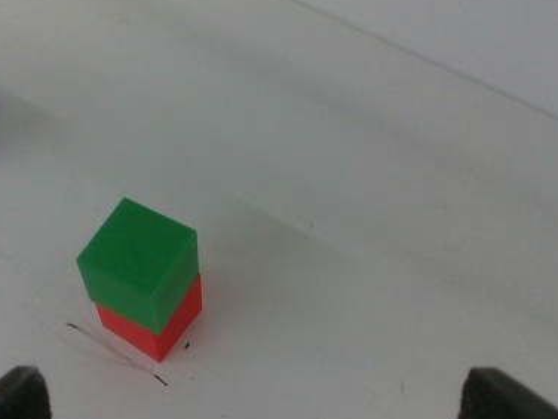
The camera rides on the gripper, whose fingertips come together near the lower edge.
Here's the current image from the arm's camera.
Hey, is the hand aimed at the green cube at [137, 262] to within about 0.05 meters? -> no
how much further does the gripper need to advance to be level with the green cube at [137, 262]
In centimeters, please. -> ~25.0 centimeters
